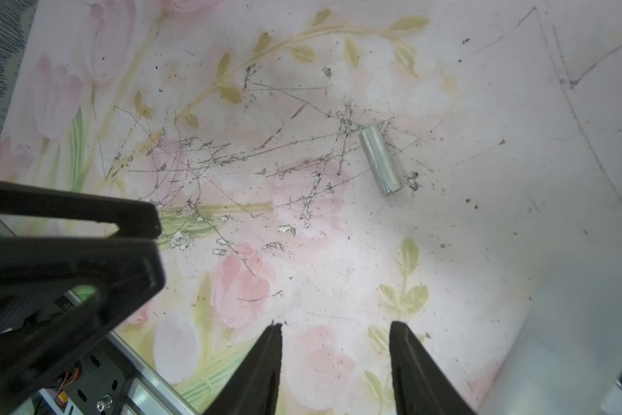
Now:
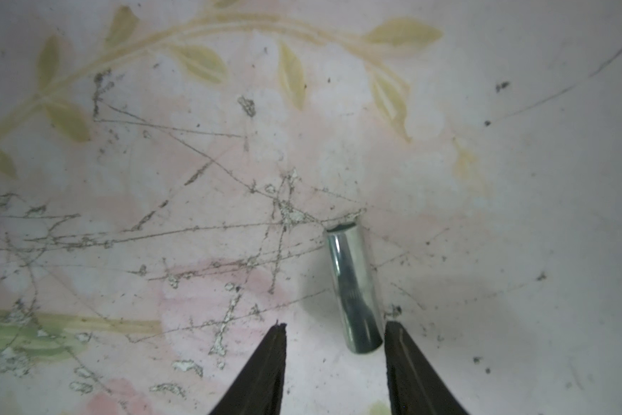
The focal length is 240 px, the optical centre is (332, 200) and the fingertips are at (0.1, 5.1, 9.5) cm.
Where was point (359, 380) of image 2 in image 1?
[394, 224]
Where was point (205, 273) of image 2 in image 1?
[300, 167]
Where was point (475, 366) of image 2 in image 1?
[467, 205]
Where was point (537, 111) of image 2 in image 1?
[487, 50]
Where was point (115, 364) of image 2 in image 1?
[241, 234]
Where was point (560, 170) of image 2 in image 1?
[504, 79]
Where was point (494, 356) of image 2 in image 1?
[479, 196]
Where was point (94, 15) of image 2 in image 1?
[249, 39]
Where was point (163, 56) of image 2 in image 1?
[283, 53]
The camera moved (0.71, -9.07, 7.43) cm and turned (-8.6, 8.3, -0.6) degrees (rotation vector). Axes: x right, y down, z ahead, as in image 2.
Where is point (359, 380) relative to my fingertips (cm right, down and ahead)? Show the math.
Same point in image 1: (394, 224)
Lens distortion: small
Corrected for the turn = (394, 224) rotated by (8.6, -8.3, 0.6) degrees = (358, 188)
Disparity in y = 188 − 380 = -192 px
Pixels from centre = 188 − 200 = -12 px
Depth = (focal length × move down − pixels from centre × move ahead) / disparity = (240 × (-9.07) − (-12) × 7.43) / (-192) = (-2176.8 − (-89.16)) / (-192) = -2087.64 / (-192) = 10.9 cm
Right of the camera ≈ 1.2 cm
Down from the camera ≈ 7.6 cm
Offset = (right, down, depth) − fingertips = (1.2, 7.6, 10.9) − (0.1, 5.1, 9.5) = (1.1, 2.5, 1.4) cm
Between the fingers? no
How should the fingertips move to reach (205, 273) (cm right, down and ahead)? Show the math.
Same point in image 1: (300, 167)
Lens distortion: small
Corrected for the turn = (300, 167) rotated by (8.6, -8.3, 0.6) degrees = (262, 127)
Disparity in y = 127 − 273 = -146 px
Pixels from centre = 127 − 200 = -73 px
Depth = (focal length × move down − pixels from centre × move ahead) / disparity = (240 × (-9.07) − (-73) × 7.43) / (-146) = (-2176.8 − (-542.39)) / (-146) = -1634.41 / (-146) = 11.2 cm
Right of the camera ≈ -5.9 cm
Down from the camera ≈ 3.2 cm
Offset = (right, down, depth) − fingertips = (-5.9, 3.2, 11.2) − (0.1, 5.1, 9.5) = (-6.0, -1.9, 1.7) cm
Between the fingers? no
